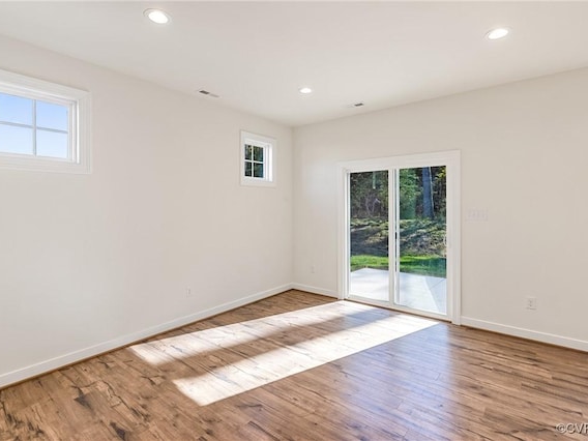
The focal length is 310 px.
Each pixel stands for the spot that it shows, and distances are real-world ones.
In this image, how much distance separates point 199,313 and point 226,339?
28.8 inches

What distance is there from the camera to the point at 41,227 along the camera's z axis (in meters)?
2.67

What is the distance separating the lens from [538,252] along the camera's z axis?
335 centimetres

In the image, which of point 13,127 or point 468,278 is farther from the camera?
point 468,278

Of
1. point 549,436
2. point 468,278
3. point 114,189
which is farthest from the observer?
point 468,278

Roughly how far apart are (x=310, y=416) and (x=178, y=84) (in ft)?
11.3

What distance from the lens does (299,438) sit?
195 cm

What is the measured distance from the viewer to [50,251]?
2714 millimetres

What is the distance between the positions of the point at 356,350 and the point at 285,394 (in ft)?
3.35

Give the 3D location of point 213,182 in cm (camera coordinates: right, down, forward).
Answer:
(-106, -50, 414)

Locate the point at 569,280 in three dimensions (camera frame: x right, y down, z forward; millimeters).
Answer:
(2779, 600, 3199)

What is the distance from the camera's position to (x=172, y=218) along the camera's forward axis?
367 cm

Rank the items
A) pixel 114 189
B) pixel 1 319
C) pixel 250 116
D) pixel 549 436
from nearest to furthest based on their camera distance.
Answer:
1. pixel 549 436
2. pixel 1 319
3. pixel 114 189
4. pixel 250 116

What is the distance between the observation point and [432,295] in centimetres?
417

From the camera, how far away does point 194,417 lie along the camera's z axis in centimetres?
214

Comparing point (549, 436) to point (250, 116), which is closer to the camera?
point (549, 436)

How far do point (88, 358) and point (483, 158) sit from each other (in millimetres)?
4657

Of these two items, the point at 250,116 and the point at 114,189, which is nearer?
the point at 114,189

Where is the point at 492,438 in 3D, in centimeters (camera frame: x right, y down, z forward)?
(122, 134, 194)

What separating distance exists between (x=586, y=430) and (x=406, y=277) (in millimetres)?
2425

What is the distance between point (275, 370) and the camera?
2777mm

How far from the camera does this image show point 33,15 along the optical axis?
2226 millimetres

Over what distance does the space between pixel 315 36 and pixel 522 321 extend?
141 inches
